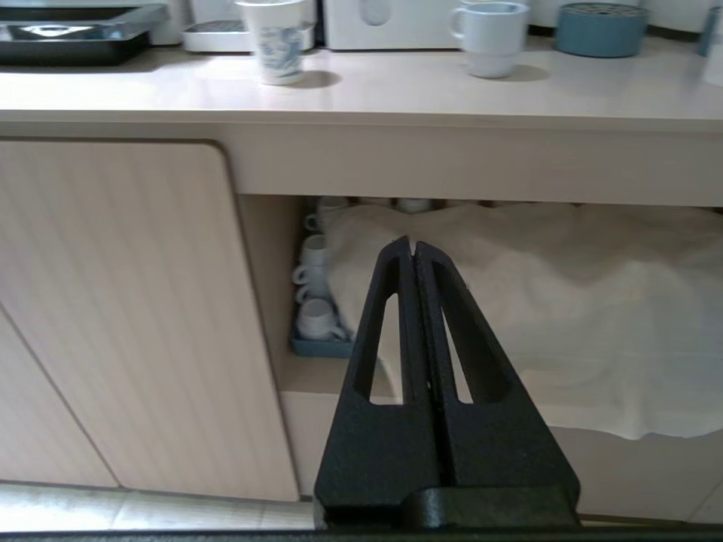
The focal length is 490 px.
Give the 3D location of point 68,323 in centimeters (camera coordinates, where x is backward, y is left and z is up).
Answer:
(-77.8, 46.1, -8.2)

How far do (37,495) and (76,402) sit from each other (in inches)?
16.88

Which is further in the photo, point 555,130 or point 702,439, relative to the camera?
point 702,439

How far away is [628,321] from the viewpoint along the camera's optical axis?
774 millimetres

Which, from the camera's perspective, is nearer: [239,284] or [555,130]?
[555,130]

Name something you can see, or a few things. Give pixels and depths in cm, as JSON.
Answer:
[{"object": "mugs", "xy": [317, 317], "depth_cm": 88.8}]

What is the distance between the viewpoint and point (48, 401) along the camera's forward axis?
3.033ft

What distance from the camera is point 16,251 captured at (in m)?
0.696

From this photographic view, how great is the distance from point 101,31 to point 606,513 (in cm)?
123.6

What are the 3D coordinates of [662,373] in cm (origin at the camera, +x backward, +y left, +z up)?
(-78.9, -49.2, -16.8)

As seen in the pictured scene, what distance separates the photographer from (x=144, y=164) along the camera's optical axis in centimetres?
58.4

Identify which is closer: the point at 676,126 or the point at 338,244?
the point at 676,126

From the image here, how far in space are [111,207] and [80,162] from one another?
64 mm

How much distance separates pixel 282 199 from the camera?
0.825 m

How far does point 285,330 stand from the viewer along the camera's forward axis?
2.873 ft

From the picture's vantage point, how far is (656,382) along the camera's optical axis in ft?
2.587

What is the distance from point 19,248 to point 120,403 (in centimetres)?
34.8

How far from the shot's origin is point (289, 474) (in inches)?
39.20
